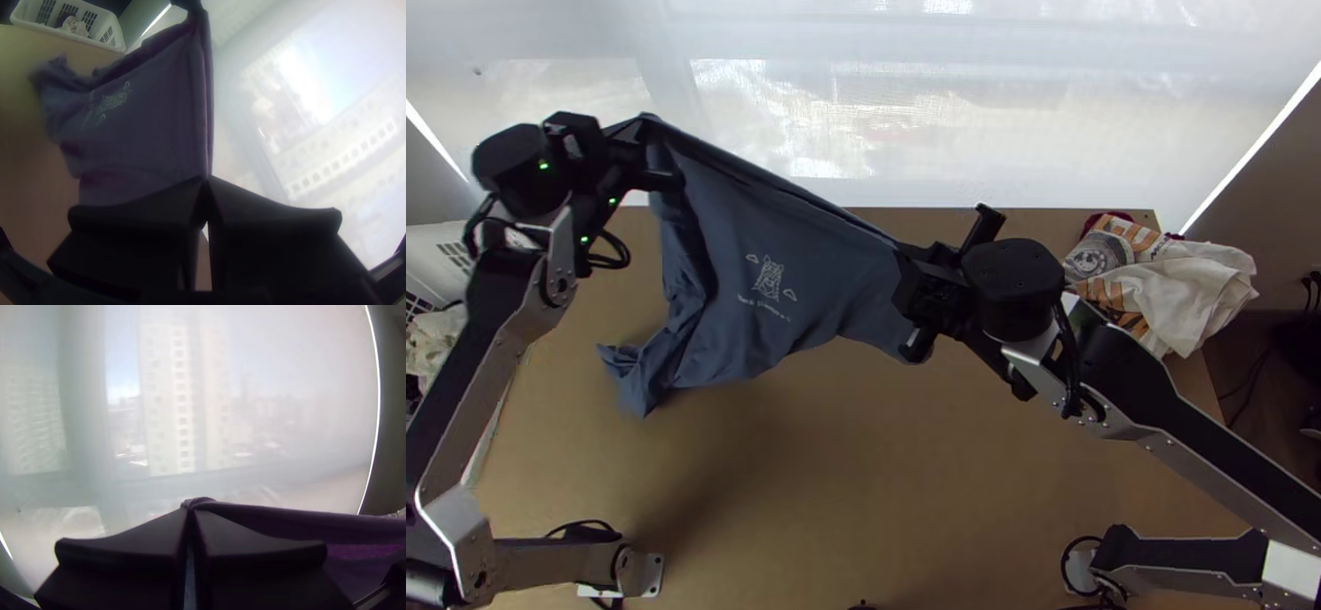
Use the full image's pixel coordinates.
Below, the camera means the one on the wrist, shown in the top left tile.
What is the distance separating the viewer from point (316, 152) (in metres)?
0.589

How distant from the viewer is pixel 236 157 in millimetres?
776

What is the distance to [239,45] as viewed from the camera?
72.6 cm

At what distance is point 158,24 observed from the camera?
0.951 metres

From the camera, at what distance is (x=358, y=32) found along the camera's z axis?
0.422m

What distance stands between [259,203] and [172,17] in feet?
3.710

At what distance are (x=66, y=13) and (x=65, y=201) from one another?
0.957 metres

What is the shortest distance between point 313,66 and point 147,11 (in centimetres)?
111.9

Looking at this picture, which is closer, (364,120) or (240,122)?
(364,120)

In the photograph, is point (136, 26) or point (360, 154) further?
point (136, 26)

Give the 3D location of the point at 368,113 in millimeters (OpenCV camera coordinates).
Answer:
(545, -107, 455)

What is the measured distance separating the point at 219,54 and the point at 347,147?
0.655 m

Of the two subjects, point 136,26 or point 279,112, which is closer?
point 279,112

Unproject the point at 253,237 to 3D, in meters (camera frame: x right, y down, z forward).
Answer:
(0.011, 0.020, 0.040)

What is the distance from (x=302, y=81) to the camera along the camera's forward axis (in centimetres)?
59.2

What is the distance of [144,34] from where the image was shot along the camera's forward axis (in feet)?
3.383

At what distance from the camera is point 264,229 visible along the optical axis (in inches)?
1.55
